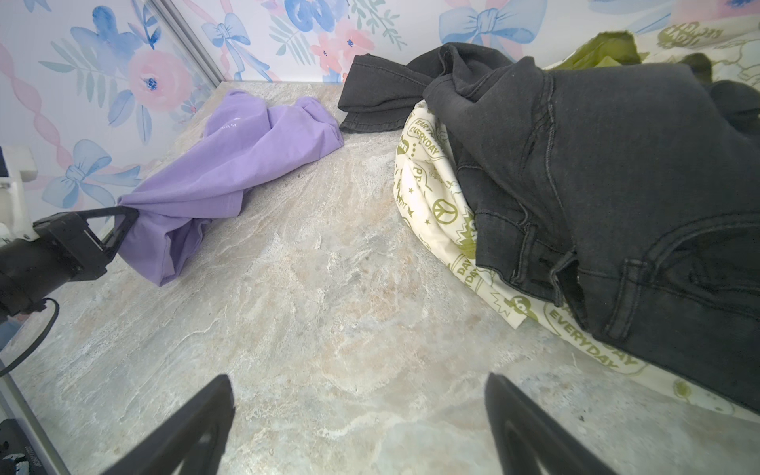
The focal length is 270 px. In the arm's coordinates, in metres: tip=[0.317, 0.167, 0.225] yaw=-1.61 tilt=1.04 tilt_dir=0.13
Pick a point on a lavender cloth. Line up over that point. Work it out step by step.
Lavender cloth: at (257, 142)
Where the gripper would land: (414, 402)
Error right in the image ≈ -0.221 m
Error up in the image ≈ 0.359 m
Image right, in the arm's axes = (cos(yaw), sin(yaw)) = (cos(-1.61), sin(-1.61)) = (-0.039, -0.999)
Image up, in the arm's axes = (-sin(yaw), cos(yaw)) = (0.999, -0.039)
Move = error right × image right + error up × image up = -0.221 × (-0.039, -0.999) + 0.359 × (0.999, -0.039) = (0.367, 0.207) m
Goal = tip + move = (0.317, 0.167) + (0.367, 0.207) = (0.684, 0.374) m
Length of the move = √(0.367² + 0.207²) = 0.421 m
Lined up to begin with (within 0.02 m)? 0.421 ≥ 0.02, so no
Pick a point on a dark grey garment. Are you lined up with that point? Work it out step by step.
Dark grey garment: at (618, 160)
Where the gripper would land: (414, 402)
Error right in the image ≈ 0.181 m
Error up in the image ≈ 0.145 m
Image right, in the arm's axes = (cos(yaw), sin(yaw)) = (cos(-1.61), sin(-1.61)) = (-0.039, -0.999)
Image up, in the arm's axes = (-sin(yaw), cos(yaw)) = (0.999, -0.039)
Move = error right × image right + error up × image up = 0.181 × (-0.039, -0.999) + 0.145 × (0.999, -0.039) = (0.138, -0.186) m
Goal = tip + move = (0.317, 0.167) + (0.138, -0.186) = (0.455, -0.019) m
Length of the move = √(0.138² + (-0.186)²) = 0.232 m
Lined up (within 0.02 m)? 0.232 ≥ 0.02, so no
